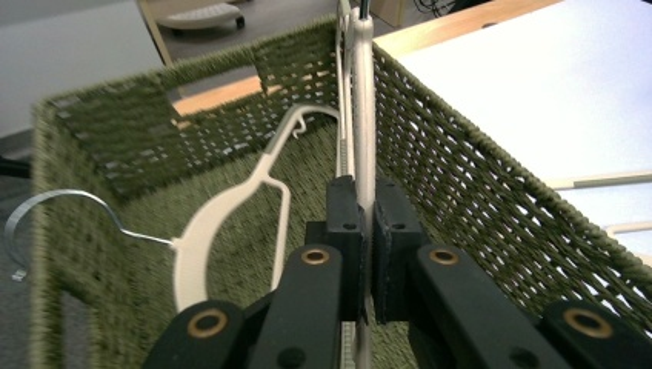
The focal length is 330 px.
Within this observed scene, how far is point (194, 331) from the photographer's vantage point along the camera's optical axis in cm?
5.5

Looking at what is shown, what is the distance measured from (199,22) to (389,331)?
1.774m

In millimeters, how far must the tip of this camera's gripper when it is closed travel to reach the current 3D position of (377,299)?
37

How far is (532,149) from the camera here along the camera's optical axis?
0.362m

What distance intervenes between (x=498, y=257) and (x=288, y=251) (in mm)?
163

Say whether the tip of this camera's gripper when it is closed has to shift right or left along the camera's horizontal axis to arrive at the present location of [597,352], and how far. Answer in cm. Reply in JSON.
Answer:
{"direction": "right", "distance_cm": 3.0}

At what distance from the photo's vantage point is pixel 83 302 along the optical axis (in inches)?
7.50

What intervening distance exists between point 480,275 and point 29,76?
1.453 metres

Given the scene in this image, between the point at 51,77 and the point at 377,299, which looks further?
the point at 51,77

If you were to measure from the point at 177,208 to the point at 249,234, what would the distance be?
0.079m

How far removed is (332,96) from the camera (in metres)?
0.371

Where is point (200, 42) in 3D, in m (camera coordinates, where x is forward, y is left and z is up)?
(1.684, 0.630, 0.719)

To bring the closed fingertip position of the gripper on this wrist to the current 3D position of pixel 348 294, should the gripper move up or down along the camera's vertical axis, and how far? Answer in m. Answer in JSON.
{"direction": "down", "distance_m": 0.020}

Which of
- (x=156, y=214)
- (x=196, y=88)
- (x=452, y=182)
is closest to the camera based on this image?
(x=452, y=182)

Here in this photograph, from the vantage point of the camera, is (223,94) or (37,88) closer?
(223,94)

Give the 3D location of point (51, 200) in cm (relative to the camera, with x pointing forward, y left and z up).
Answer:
(19.2, 15.9, -1.0)

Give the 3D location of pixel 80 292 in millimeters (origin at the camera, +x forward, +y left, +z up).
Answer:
(186, 138, -62)

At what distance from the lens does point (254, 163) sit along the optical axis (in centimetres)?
34.6

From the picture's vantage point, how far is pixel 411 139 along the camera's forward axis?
27.8 cm

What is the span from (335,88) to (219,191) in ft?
0.543

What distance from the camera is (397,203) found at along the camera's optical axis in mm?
89

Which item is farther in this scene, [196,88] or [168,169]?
[196,88]

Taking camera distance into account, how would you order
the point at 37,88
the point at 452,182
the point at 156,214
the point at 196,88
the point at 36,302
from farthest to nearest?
the point at 196,88, the point at 37,88, the point at 156,214, the point at 452,182, the point at 36,302

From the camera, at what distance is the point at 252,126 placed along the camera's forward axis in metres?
0.346

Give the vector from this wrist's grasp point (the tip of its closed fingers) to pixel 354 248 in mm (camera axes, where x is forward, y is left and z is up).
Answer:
(-34, 4, -9)

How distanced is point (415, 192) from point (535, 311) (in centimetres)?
12.8

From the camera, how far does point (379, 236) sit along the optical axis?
3.26 inches
